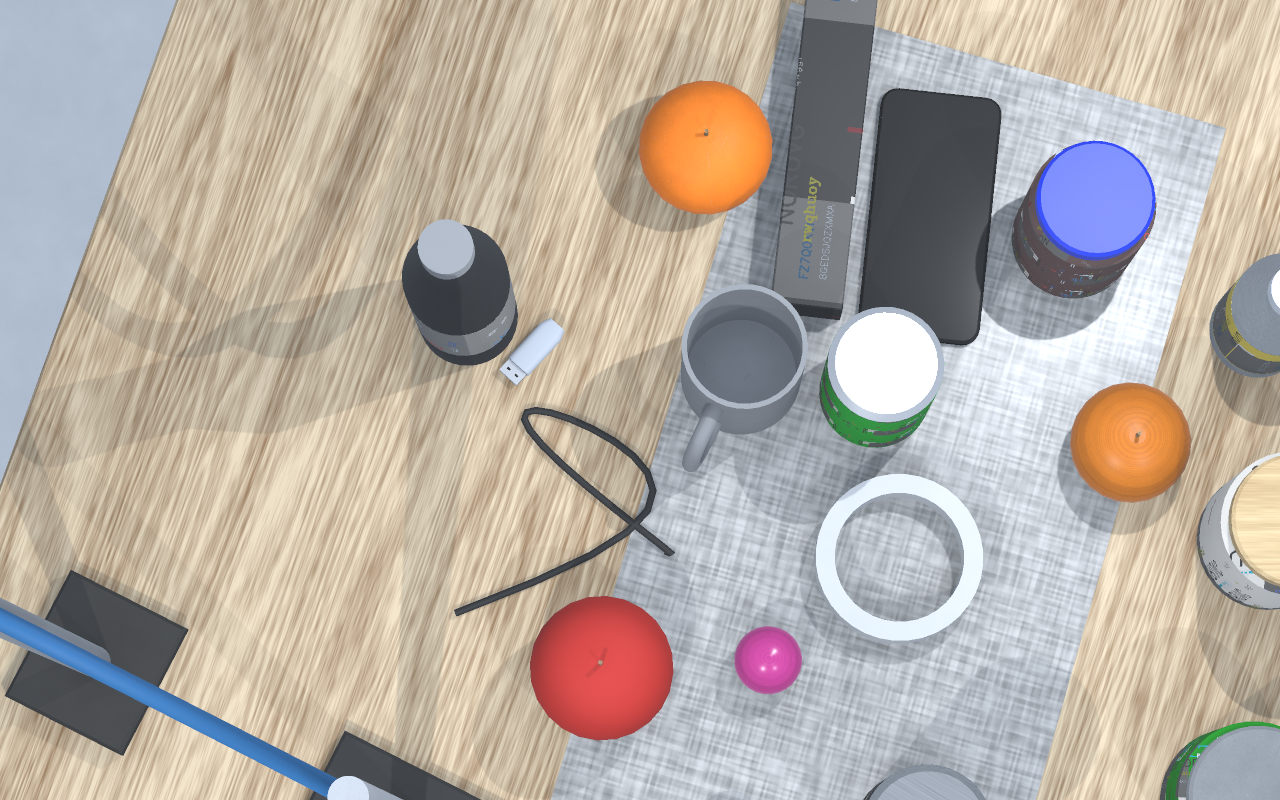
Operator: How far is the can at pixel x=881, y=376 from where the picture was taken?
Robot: ~2.10 m
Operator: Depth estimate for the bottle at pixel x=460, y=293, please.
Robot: ~2.05 m
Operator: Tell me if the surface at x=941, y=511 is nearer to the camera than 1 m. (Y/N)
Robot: N
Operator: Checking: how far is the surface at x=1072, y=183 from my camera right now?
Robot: ~2.10 m
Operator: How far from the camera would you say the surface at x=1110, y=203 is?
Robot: ~2.10 m
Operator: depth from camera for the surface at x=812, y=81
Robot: ~2.21 m
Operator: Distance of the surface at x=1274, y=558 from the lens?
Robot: ~2.08 m
